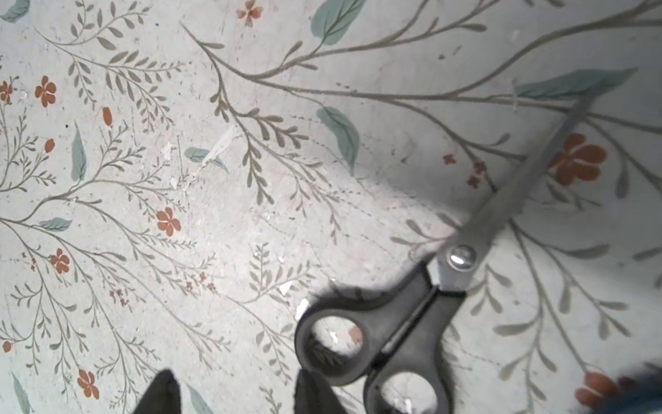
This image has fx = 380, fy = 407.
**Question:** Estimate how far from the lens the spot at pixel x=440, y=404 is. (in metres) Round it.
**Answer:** Somewhere near 0.17m.

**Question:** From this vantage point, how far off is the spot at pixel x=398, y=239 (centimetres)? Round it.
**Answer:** The camera is 16cm from the spot at pixel x=398, y=239.

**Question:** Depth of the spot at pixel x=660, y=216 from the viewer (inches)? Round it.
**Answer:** 6in.

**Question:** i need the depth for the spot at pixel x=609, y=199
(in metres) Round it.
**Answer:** Its depth is about 0.15m.

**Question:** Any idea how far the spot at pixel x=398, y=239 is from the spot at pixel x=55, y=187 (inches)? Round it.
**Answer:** Around 8in.

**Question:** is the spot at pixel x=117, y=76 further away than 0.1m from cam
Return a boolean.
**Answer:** True

